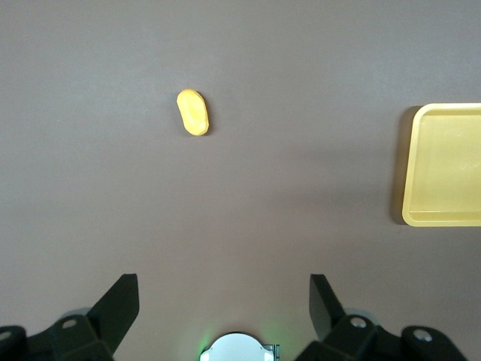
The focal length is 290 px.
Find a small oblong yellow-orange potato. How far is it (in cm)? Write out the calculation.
Location: (191, 103)
Edges: (186, 88), (200, 134)
Span in the image = sqrt((200 - 186)**2 + (134 - 88)**2) = 48 px
Real span ~ 9.3 cm
Depth = focal length * real span / span in the image = 290 * 9.3 / 48 = 56.2 cm
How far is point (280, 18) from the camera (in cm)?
57.5
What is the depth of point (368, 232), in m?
0.665
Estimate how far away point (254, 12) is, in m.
0.574
